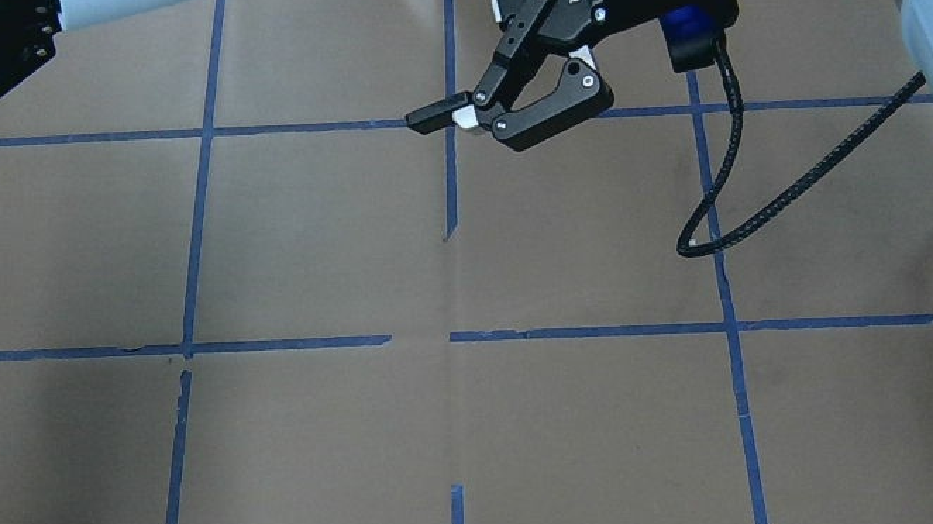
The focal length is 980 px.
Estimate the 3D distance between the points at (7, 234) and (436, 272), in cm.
41.8
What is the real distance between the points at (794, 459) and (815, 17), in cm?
47.6
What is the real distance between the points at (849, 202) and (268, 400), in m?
0.563
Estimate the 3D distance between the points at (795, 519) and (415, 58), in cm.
58.2
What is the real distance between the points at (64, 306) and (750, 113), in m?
0.693
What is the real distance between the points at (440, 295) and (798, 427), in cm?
33.2
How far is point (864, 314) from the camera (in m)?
0.870
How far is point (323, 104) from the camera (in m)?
0.997
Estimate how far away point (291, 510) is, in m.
0.829
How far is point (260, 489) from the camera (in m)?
0.832
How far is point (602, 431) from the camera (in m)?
0.839
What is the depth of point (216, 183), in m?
0.970
